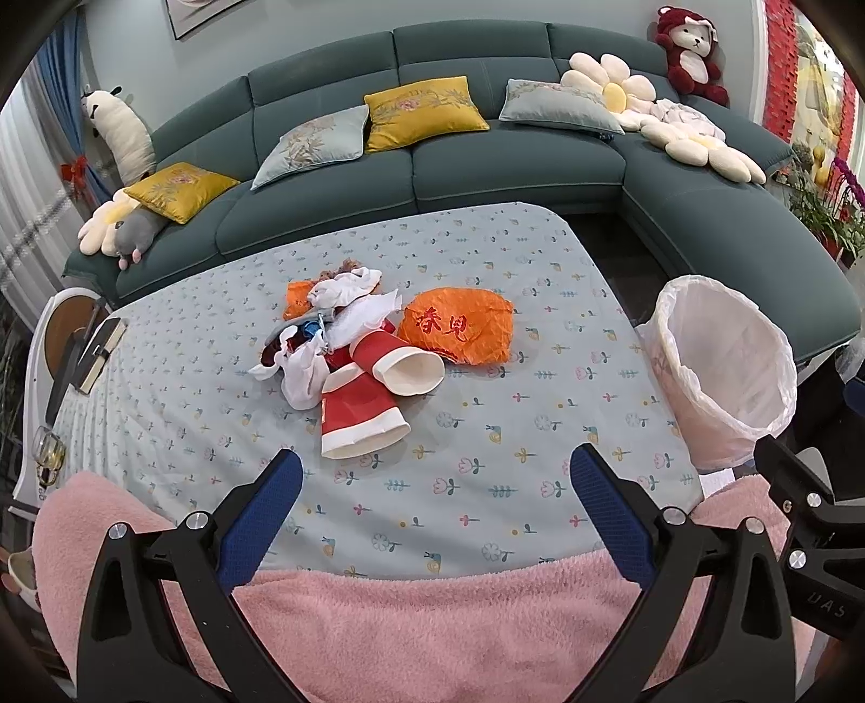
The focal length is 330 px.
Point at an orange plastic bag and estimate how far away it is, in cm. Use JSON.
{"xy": [466, 325], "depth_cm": 37.9}
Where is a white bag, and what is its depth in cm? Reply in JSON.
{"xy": [701, 364], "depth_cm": 44.5}
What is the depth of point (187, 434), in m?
0.36
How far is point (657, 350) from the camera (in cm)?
33.0
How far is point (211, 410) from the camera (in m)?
0.38
